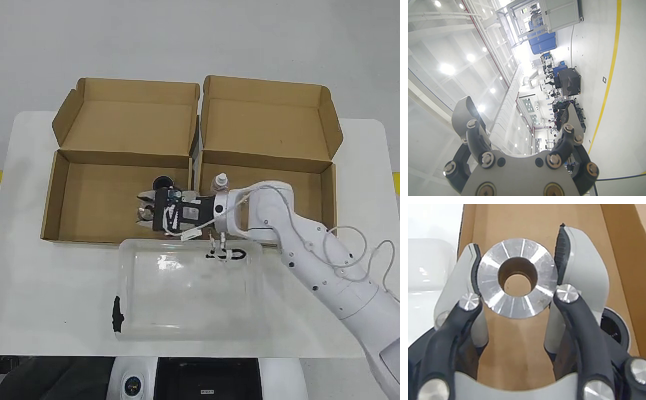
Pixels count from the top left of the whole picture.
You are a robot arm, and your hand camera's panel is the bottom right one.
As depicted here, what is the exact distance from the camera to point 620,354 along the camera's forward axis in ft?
0.28

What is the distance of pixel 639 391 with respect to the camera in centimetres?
7.3

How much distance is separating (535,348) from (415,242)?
167 mm

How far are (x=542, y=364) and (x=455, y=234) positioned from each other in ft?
0.67

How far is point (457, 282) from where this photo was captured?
0.10 m

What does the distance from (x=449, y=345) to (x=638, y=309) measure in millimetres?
250

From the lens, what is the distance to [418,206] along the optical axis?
0.31m

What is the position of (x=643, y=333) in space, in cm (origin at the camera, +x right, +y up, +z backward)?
(13.2, -3.6, -26.4)

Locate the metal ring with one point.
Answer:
(516, 305)

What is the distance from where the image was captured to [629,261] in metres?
0.28

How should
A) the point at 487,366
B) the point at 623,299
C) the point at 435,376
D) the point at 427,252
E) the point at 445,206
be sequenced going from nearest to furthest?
the point at 435,376 < the point at 427,252 < the point at 487,366 < the point at 623,299 < the point at 445,206

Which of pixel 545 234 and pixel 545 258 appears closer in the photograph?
pixel 545 258

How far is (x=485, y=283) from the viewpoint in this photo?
0.11 metres

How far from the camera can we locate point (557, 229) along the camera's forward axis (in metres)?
0.31

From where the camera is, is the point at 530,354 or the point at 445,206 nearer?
the point at 530,354

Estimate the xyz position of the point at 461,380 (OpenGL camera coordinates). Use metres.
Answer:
(-0.019, -0.022, -0.070)

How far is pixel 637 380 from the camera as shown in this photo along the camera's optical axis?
7.5 cm

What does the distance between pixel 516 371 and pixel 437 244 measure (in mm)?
156
